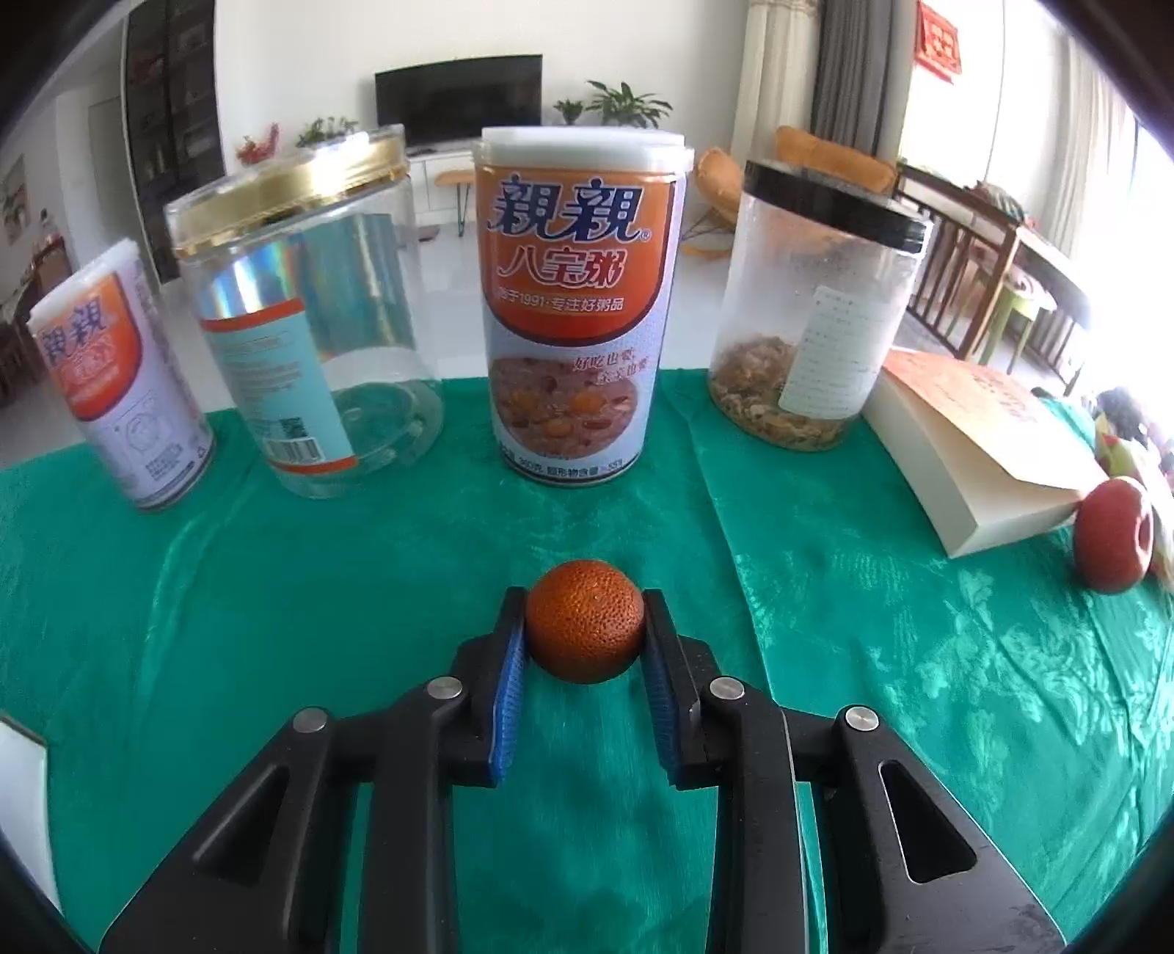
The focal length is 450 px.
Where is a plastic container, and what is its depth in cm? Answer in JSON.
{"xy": [825, 263], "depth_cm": 13.5}
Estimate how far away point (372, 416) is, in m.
0.147
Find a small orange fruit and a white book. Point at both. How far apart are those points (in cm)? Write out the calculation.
Small orange fruit: at (585, 610), depth ≈ 9.9 cm
White book: at (927, 419), depth ≈ 16.4 cm
Offset in the image plane ≈ 17.0 cm
Depth offset = 16.4 - 9.9 = 6.5 cm
Straight-line distance = √(offset in the image plane² + depth offset²) = √(17.0² + 6.5²) = 18.2 cm
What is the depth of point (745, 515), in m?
0.159
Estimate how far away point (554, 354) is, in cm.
12.4
